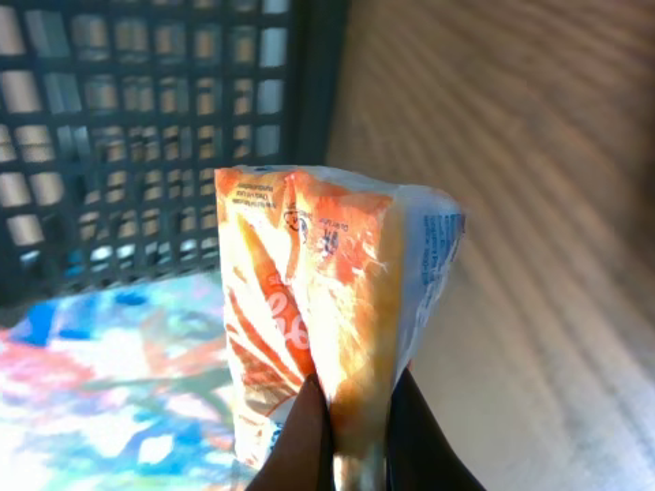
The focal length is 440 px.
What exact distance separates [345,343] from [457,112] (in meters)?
0.14

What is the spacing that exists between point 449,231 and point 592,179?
0.240ft

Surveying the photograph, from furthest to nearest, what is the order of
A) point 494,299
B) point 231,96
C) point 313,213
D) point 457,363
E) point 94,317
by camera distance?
point 94,317, point 231,96, point 457,363, point 494,299, point 313,213

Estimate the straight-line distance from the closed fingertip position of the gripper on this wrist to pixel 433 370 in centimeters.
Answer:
13.3

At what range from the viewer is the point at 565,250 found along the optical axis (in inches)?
5.08

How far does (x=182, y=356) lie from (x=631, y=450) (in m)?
0.95

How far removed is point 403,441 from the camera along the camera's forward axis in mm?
65

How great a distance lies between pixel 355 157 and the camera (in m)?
0.31

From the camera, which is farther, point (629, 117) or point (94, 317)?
point (94, 317)

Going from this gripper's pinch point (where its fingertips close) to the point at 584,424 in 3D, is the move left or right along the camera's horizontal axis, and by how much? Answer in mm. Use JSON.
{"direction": "right", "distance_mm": 71}

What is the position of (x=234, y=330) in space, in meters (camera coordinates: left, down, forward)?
(0.022, 0.020, 0.104)

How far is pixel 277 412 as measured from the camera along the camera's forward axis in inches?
4.12

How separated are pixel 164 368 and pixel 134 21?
32.54 inches

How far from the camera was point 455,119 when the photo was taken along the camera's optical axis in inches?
7.28

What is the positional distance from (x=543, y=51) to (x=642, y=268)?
7.3cm

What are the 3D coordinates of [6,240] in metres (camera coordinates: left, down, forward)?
(0.233, -0.003, 0.330)

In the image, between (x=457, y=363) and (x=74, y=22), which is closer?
(x=457, y=363)

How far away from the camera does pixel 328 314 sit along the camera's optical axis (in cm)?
7.4

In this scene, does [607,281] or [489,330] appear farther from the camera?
[489,330]

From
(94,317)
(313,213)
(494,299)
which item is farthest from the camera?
(94,317)

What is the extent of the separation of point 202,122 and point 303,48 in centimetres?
9.1

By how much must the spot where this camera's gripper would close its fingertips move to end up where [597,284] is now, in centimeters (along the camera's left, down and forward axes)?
(-7.0, -2.4, 2.3)

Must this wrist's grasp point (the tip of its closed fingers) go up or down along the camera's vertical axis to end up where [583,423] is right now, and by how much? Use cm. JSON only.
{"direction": "down", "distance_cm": 1.8}

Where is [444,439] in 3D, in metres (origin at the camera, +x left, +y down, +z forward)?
(-0.017, 0.028, 0.064)

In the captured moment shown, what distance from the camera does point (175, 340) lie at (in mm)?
947

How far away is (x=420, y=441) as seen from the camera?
2.47 inches

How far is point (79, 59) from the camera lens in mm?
276
